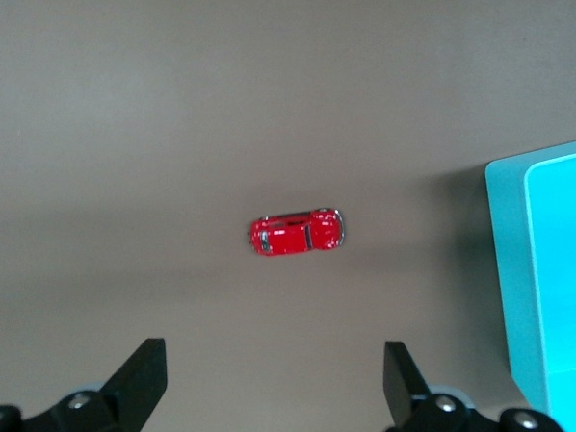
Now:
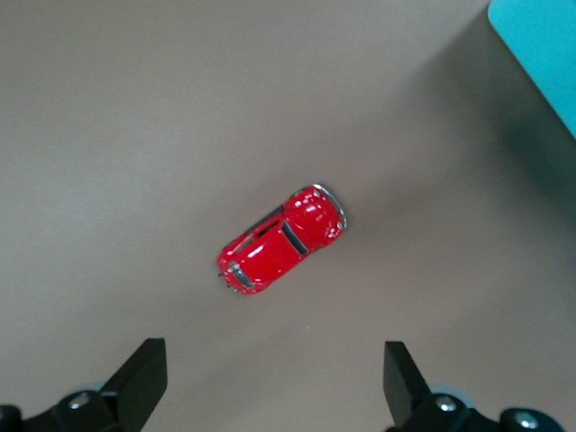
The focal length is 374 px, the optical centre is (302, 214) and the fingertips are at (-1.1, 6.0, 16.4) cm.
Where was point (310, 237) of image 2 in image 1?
[316, 240]
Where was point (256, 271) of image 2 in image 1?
[274, 244]
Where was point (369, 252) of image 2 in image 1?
[345, 267]
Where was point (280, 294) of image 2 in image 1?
[280, 264]
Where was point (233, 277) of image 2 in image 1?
[259, 239]
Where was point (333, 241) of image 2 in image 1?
[329, 249]
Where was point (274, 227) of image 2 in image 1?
[300, 224]
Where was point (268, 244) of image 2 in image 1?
[291, 232]
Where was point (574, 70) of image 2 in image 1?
[511, 233]
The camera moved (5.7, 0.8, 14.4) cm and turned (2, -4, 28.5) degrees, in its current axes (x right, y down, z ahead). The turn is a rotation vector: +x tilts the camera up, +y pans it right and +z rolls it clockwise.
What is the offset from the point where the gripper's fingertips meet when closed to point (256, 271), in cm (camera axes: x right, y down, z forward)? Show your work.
In image 1: (274, 244)
Lens distortion: small
Without the rotation = (274, 244) rotated by (-2, 4, -28.5) degrees = (320, 260)
Disparity in x = 320 − 256 = 64 px
Pixels from centre = 320 − 302 = 18 px
Depth = (focal length × move right − pixels from centre × move ahead) ÷ disparity = (374 × 5.7 − 18 × 14.4) ÷ 64 = (2131.8 − 259.2) ÷ 64 = 1872.6 ÷ 64 = 29.3 cm
Right of the camera = (x − centre x) × depth ÷ focal length = (256 − 302) × 29.3 ÷ 374 = -3.6 cm
Down from the camera = (y − centre y) × depth ÷ focal length = (271 − 214) × 29.3 ÷ 374 = 4.5 cm
Offset = (right, down, depth) − fingertips = (-3.6, 4.5, 29.3) − (-1.1, 6.0, 16.4) = (-2.5, -1.5, 12.9) cm
Would closing now pinch that exact spot? no
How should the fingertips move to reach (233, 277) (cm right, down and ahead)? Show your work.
In image 1: (259, 239)
Lens distortion: small
Without the rotation = (259, 239) rotated by (-2, 4, -28.5) degrees = (304, 263)
Disparity in x = 304 − 233 = 71 px
Pixels from centre = 304 − 302 = 2 px
Depth = (focal length × move right − pixels from centre × move ahead) ÷ disparity = (374 × 5.7 − 2 × 14.4) ÷ 71 = (2131.8 − 28.8) ÷ 71 = 2103 ÷ 71 = 29.6 cm
Right of the camera = (x − centre x) × depth ÷ focal length = (233 − 302) × 29.6 ÷ 374 = -5.5 cm
Down from the camera = (y − centre y) × depth ÷ focal length = (277 − 214) × 29.6 ÷ 374 = 5.0 cm
Offset = (right, down, depth) − fingertips = (-5.5, 5.0, 29.6) − (-1.1, 6.0, 16.4) = (-4.4, -1.0, 13.2) cm
Would closing now pinch that exact spot? no
